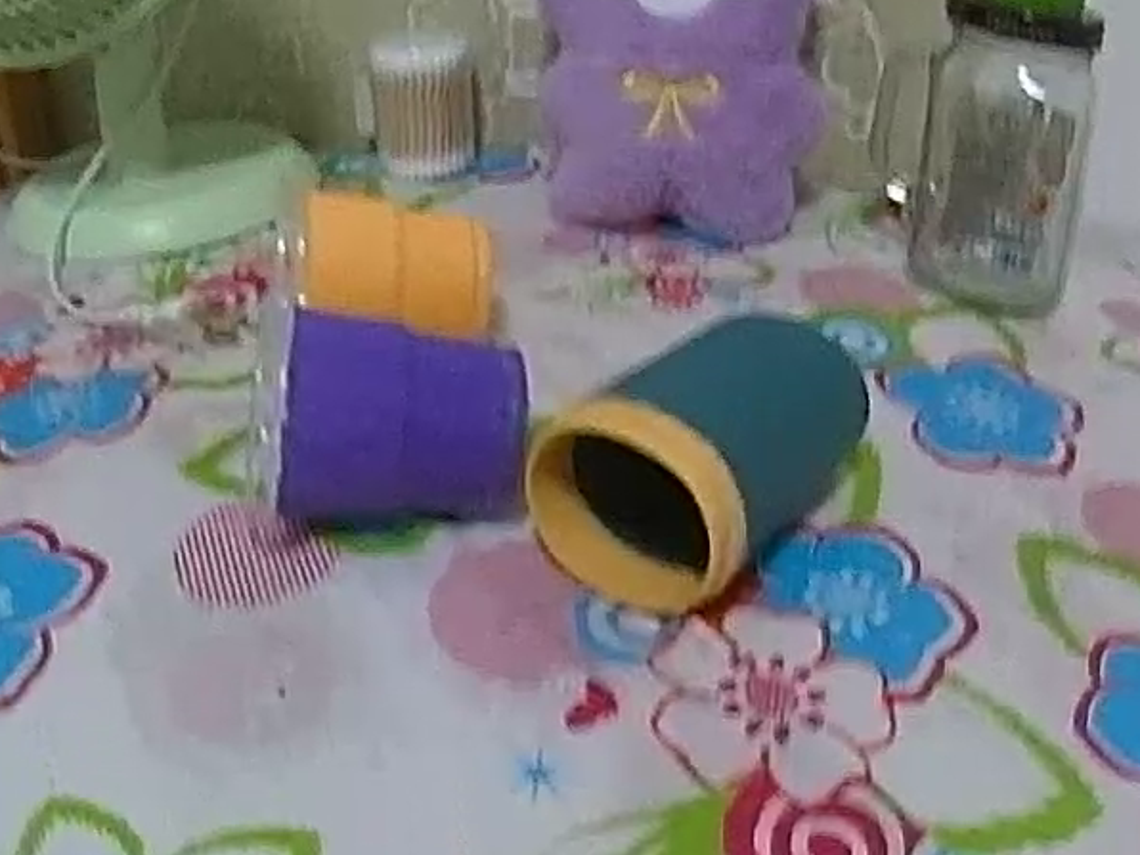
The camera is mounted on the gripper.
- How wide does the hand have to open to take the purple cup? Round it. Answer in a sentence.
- I'd estimate 7 centimetres.
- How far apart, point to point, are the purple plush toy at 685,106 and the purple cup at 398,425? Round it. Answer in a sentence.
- I get 28 centimetres.
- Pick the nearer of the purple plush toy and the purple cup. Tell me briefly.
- The purple cup.
